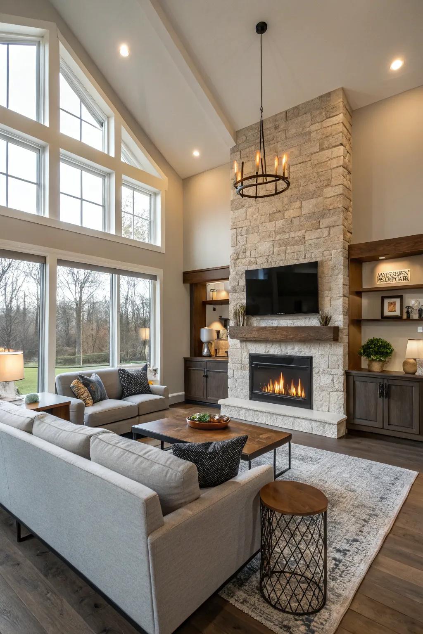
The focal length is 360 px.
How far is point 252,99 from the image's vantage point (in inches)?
217

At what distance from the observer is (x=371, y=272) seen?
5.28m

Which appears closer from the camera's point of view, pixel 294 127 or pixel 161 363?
pixel 294 127

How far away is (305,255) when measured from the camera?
5309mm

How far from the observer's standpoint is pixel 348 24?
4.32m

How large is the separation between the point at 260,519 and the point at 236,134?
584 centimetres

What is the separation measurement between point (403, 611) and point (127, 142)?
6817mm

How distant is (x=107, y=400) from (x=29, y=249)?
2186 mm

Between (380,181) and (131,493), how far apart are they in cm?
517

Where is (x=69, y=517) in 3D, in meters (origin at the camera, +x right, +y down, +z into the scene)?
(-0.73, 1.03, 1.87)

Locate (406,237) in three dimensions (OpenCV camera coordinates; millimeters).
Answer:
(2474, -1015, 4625)

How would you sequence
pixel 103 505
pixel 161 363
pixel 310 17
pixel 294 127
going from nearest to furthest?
pixel 103 505 → pixel 310 17 → pixel 294 127 → pixel 161 363

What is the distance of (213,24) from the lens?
15.3 feet

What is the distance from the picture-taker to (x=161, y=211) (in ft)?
22.3

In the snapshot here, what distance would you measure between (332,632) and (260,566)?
0.49m

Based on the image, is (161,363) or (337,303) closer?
(337,303)

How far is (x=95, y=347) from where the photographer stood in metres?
5.63

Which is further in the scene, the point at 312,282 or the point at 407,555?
the point at 312,282

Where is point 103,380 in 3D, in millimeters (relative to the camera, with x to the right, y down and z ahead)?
(-1491, 872, 5008)

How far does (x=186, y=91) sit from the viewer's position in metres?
5.62

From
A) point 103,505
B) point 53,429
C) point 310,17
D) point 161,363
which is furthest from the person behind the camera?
point 161,363

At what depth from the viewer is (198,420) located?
136 inches

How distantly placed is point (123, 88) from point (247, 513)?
6.35 m
